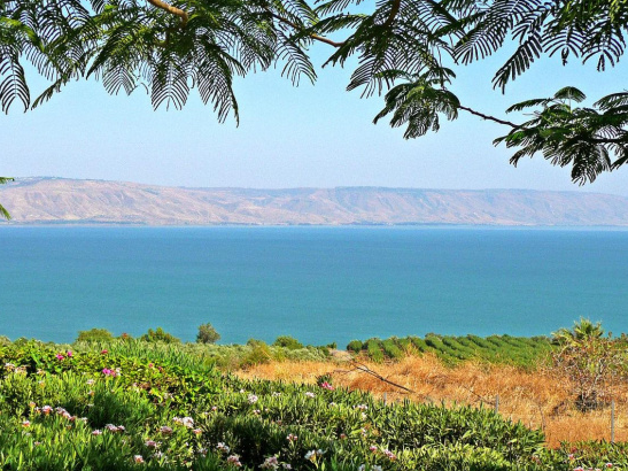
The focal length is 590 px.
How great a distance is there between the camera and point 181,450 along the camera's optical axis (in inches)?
160

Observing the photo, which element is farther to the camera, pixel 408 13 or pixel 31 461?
pixel 31 461

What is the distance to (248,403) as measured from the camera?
540 cm

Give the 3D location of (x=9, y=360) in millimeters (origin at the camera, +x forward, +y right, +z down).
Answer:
(6046, -3163, 1295)

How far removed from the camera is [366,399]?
19.4ft

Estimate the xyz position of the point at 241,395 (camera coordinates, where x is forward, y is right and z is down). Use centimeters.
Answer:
(559, -69, 152)

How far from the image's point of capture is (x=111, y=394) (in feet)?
16.4

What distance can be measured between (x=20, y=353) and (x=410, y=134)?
18.0 feet

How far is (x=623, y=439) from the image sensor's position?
8954mm

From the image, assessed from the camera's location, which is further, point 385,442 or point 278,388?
point 278,388

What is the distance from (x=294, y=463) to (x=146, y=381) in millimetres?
2551

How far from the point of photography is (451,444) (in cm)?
461

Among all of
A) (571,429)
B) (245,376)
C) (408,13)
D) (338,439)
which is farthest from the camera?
(245,376)

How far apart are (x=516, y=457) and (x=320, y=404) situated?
1.63 metres

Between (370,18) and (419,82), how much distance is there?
1.25ft

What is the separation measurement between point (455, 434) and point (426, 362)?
9.08 m

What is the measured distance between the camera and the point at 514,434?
4.89 m

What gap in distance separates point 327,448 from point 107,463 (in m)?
1.45

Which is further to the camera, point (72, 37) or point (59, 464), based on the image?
point (59, 464)

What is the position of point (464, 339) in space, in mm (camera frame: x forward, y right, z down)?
(49550, 12538, 8671)

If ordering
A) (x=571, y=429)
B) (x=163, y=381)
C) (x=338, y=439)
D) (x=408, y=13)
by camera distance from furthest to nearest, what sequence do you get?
(x=571, y=429) → (x=163, y=381) → (x=338, y=439) → (x=408, y=13)

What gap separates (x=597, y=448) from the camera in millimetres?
6316

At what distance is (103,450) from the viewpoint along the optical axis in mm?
3236
